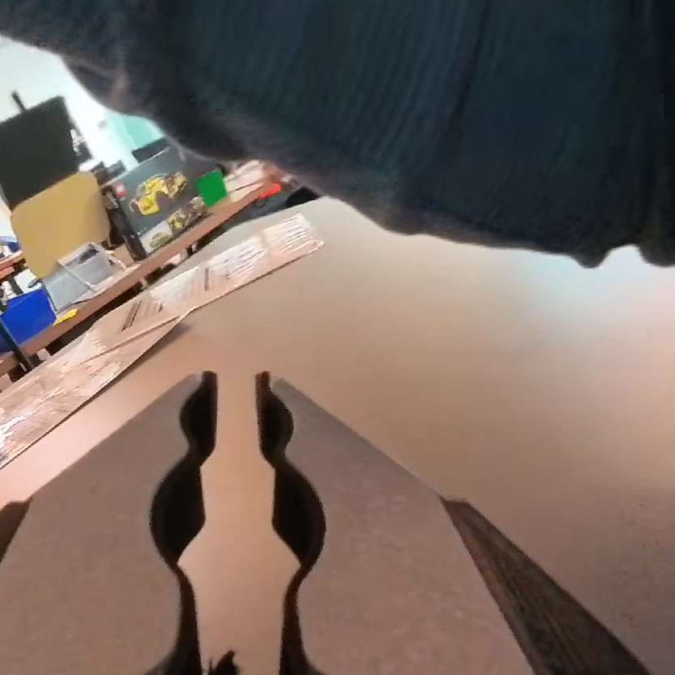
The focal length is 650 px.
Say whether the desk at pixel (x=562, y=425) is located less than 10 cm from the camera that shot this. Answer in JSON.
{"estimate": false}

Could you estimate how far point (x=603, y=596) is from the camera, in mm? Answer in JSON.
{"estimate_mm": 184}

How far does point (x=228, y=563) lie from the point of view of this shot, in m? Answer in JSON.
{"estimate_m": 0.260}

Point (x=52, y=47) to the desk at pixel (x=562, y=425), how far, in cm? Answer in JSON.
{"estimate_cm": 21.2}

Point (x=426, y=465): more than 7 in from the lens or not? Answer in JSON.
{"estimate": true}

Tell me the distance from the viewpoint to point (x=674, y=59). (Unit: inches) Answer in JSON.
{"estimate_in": 8.0}

